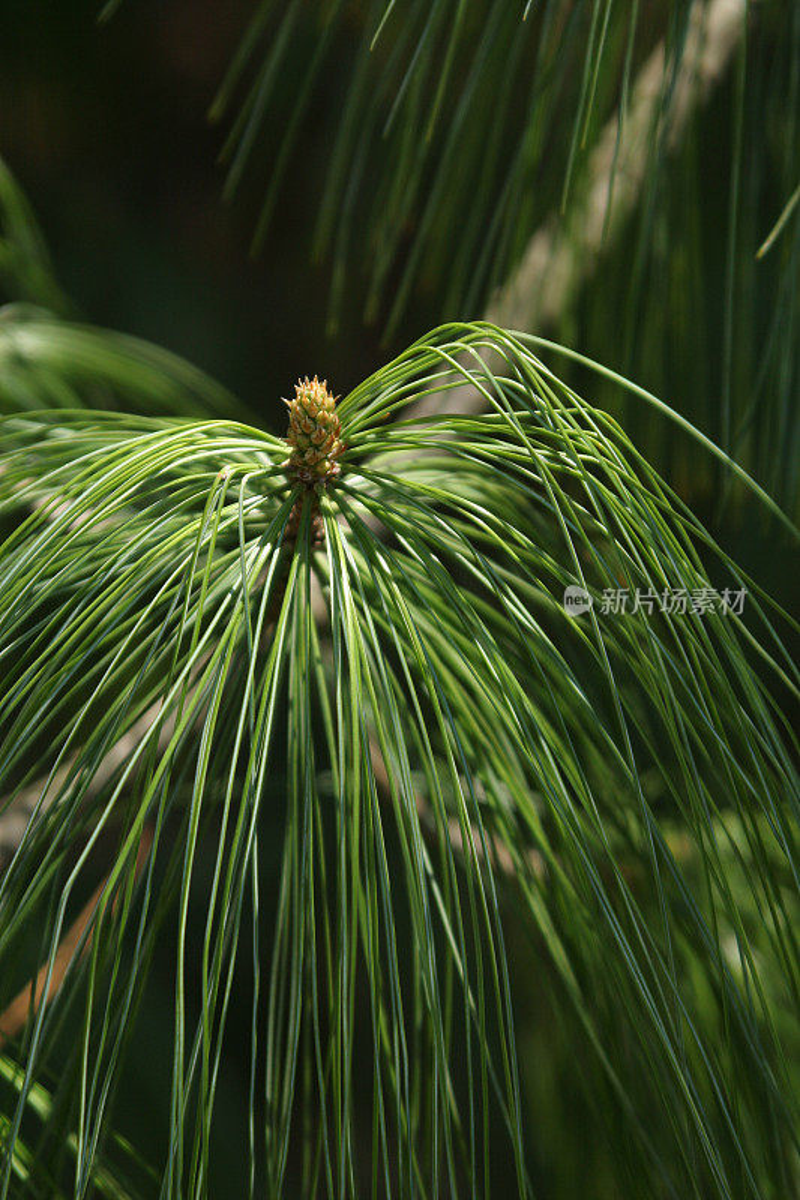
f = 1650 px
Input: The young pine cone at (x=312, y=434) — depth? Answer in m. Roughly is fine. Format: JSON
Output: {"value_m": 0.39}
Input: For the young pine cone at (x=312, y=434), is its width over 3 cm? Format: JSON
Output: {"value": false}
